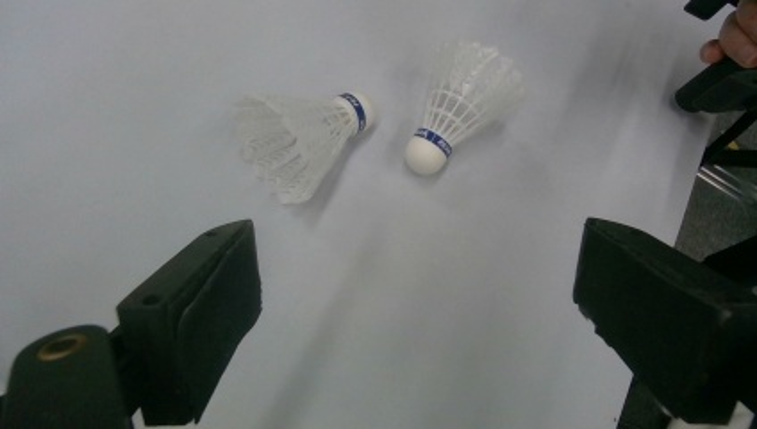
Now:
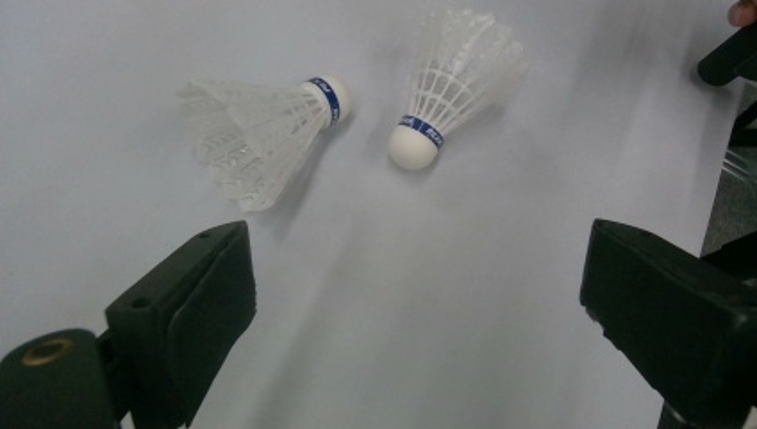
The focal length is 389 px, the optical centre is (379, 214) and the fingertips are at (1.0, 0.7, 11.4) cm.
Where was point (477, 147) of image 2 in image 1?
[480, 157]
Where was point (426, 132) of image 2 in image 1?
[438, 143]
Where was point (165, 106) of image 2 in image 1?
[216, 112]
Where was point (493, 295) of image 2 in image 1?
[492, 288]
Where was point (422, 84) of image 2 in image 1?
[435, 102]
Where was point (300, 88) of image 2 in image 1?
[334, 102]
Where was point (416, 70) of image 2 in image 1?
[431, 90]
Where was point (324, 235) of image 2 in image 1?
[348, 227]
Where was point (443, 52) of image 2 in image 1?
[454, 77]
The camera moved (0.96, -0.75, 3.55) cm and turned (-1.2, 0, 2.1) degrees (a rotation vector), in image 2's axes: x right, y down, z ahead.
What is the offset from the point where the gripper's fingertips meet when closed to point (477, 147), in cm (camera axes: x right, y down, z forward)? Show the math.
Same point in image 1: (480, 157)
Lens distortion: small
With the camera's turn undone = (480, 157) rotated by (1.2, 0, -2.1) degrees = (478, 145)
Shift in y = 145 − 147 = -2 px, too small to triangulate
Depth by eye ≈ 23.0 cm
Right of the camera = (x − centre x) × depth ÷ focal length = (477 − 379) × 23.0 ÷ 389 = 5.8 cm
Down from the camera = (y − centre y) × depth ÷ focal length = (147 − 214) × 23.0 ÷ 389 = -4.0 cm
Offset = (right, down, depth) − fingertips = (5.8, -4.0, 23.0) − (1.0, 0.7, 11.4) = (4.8, -4.7, 11.6) cm
If I closed now, would that point be between the fingertips? no
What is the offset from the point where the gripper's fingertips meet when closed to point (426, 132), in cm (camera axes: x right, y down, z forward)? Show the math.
Same point in image 1: (438, 143)
Lens distortion: small
With the camera's turn undone = (438, 143) rotated by (1.2, 0, -2.1) degrees = (435, 132)
Shift in x = 435 − 426 = 9 px, too small to triangulate
Depth by eye ≈ 19.5 cm
Right of the camera = (x − centre x) × depth ÷ focal length = (426 − 379) × 19.5 ÷ 389 = 2.4 cm
Down from the camera = (y − centre y) × depth ÷ focal length = (132 − 214) × 19.5 ÷ 389 = -4.1 cm
Offset = (right, down, depth) − fingertips = (2.4, -4.1, 19.5) − (1.0, 0.7, 11.4) = (1.4, -4.8, 8.1) cm
If I closed now, would that point be between the fingertips? no
